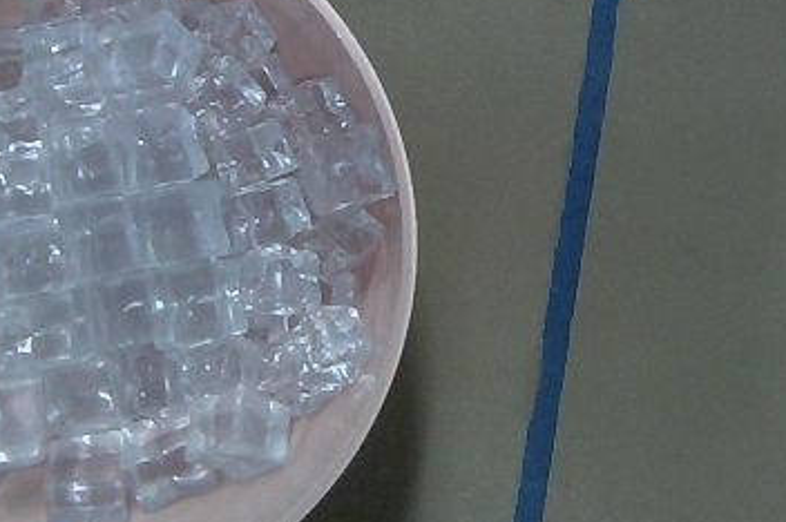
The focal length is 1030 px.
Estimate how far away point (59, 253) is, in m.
0.318
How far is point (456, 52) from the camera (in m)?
0.375
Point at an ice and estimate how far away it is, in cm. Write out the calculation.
Location: (88, 500)
Edge pixels: (46, 486), (121, 479)
Size in the image = sqrt((121 - 46)^2 + (486 - 479)^2) = 75 px
Physical size: about 2.2 cm
Depth = focal length * physical size / size in the image = 1030 * 2.2 / 75 = 30.2 cm
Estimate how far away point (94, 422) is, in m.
0.319
